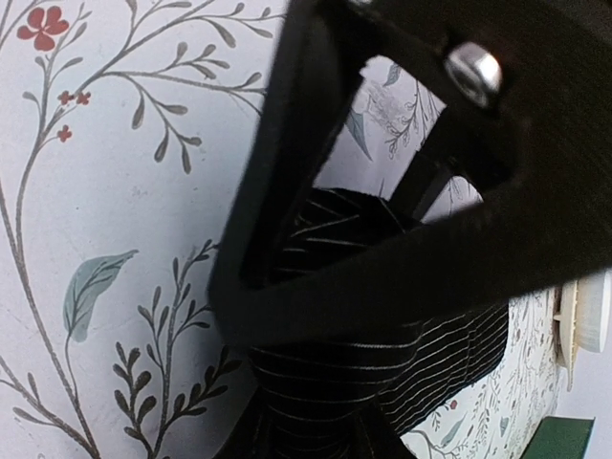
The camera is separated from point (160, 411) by 7.5 cm.
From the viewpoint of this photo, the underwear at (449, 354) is 11.2 cm away.
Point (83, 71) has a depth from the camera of 6.8 cm.
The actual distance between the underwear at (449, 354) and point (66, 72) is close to 15.9 cm.
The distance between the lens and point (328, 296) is 4.9 cm.
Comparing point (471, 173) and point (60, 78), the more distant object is point (471, 173).
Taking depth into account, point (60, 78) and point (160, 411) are 9.6 cm apart.
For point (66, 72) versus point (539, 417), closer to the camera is point (66, 72).
